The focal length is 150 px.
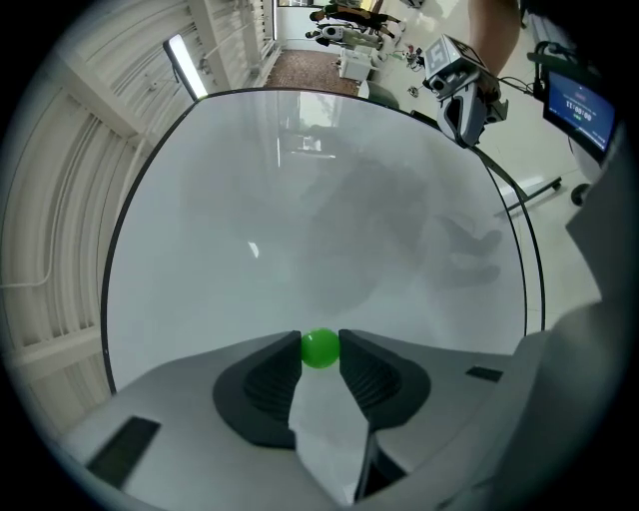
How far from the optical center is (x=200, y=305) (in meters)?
0.129

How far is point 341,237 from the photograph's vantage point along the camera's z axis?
0.165m

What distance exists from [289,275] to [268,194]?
100 mm

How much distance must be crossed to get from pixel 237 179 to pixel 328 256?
6.00 inches

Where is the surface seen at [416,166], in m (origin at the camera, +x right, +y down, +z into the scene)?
(0.171, -0.153, 0.221)

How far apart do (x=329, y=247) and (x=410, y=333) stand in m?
0.142

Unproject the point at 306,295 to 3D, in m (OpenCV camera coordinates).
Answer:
(-0.014, 0.044, 0.148)

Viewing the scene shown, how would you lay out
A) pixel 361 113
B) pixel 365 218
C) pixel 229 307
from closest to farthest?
1. pixel 229 307
2. pixel 365 218
3. pixel 361 113

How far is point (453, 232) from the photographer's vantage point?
0.194 m

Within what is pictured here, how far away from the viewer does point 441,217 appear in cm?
19.7

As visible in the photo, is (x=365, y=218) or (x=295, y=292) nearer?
(x=295, y=292)

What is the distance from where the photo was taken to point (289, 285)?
0.148 m

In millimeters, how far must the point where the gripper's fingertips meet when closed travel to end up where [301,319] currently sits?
45

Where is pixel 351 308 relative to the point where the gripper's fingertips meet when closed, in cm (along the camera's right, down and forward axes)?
(2.5, 0.6, 4.0)

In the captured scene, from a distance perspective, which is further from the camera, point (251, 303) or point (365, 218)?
point (365, 218)

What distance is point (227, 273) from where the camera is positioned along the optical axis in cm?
14.4

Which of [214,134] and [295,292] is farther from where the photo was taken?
[214,134]

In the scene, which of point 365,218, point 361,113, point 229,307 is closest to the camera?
point 229,307

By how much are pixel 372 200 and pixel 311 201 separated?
0.263 ft

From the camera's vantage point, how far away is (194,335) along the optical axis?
0.396 feet

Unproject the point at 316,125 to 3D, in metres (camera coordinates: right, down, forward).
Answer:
(-0.007, -0.217, 0.214)

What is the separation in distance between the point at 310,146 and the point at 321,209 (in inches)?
4.38

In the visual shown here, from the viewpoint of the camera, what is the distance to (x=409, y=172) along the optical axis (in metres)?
0.212

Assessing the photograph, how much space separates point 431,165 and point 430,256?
7.80 inches

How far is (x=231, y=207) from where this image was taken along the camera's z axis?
0.519 ft

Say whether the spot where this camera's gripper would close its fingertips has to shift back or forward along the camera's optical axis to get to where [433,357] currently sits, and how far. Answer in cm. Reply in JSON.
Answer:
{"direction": "back", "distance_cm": 5.8}

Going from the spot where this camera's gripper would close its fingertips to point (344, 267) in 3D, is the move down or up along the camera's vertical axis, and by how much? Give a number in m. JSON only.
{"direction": "up", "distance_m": 0.036}
